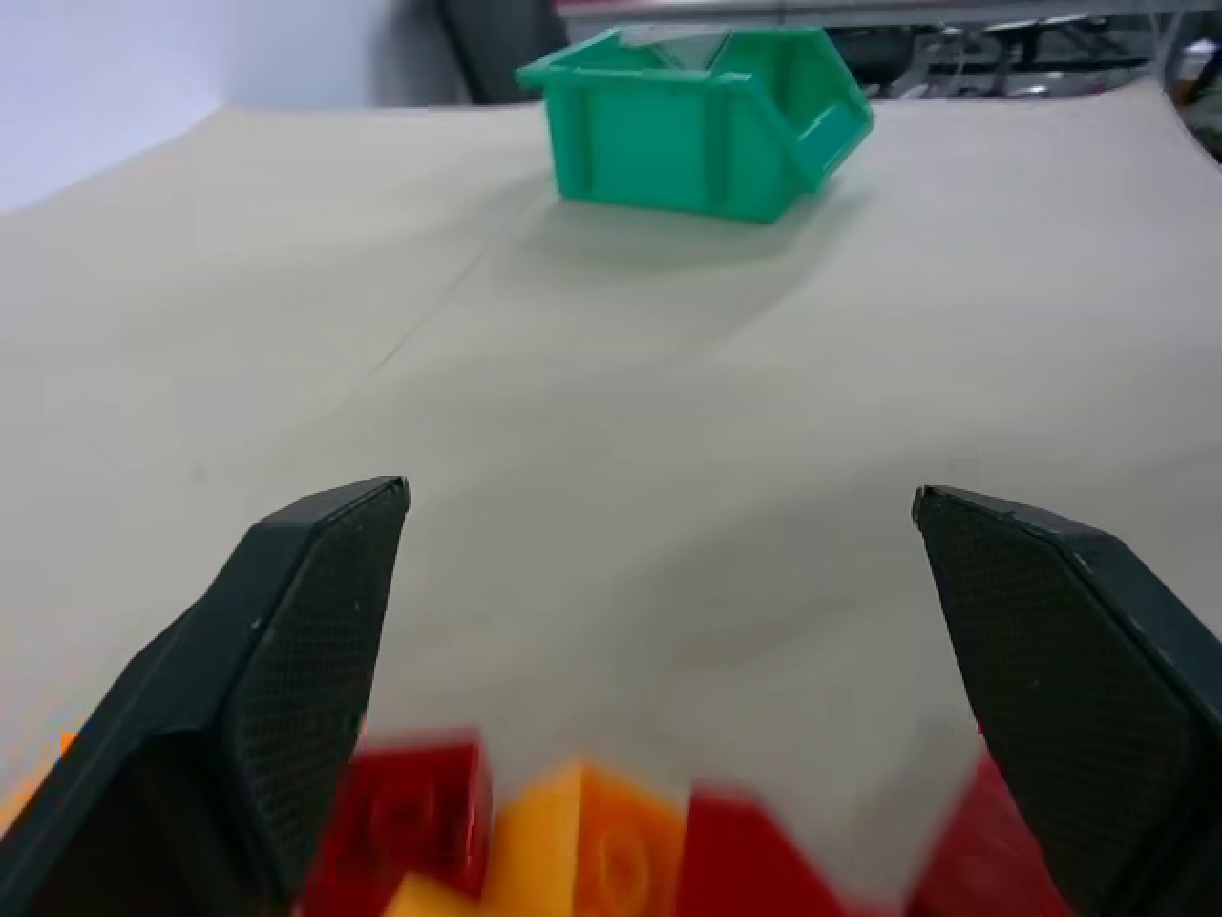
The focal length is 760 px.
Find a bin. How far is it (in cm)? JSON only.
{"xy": [688, 127], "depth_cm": 41.6}
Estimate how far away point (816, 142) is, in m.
0.41
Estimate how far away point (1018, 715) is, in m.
0.08
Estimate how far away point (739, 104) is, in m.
0.40
